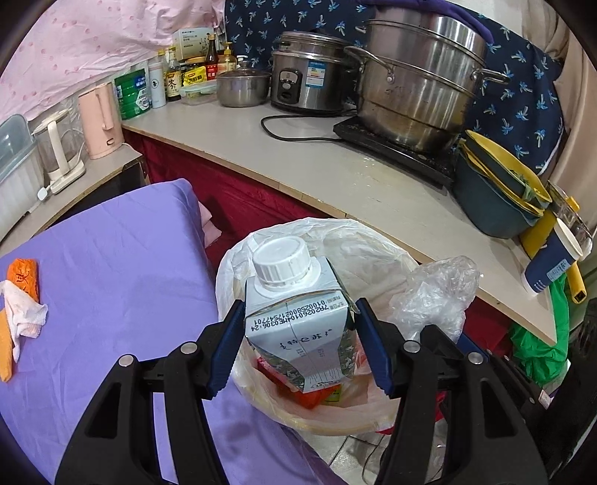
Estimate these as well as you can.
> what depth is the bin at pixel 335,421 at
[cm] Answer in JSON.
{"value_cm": 15.8}
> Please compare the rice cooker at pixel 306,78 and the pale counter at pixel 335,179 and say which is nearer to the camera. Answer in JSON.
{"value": "pale counter"}
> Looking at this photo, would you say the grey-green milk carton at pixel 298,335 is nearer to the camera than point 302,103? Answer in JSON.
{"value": true}
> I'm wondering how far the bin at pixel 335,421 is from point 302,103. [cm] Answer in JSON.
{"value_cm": 67.5}
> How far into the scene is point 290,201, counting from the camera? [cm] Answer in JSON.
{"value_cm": 39.0}
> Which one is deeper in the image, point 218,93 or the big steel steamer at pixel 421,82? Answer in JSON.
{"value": "point 218,93"}
